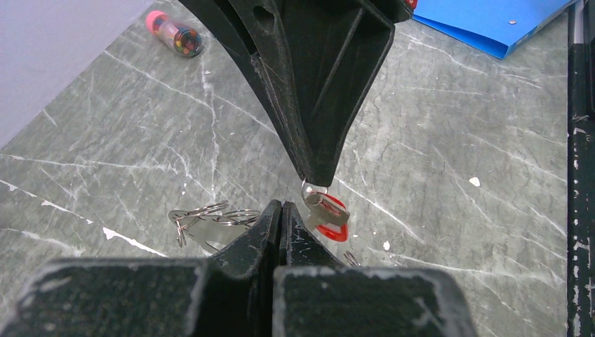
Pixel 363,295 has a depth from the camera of 3.2 centimetres.
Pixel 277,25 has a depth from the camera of 10.3 centimetres.
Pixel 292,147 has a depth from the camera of 13.9 centimetres.
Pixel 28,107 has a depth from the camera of 47.8 centimetres.
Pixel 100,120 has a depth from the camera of 44.8 centimetres.
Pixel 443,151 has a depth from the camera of 31.1 centimetres.
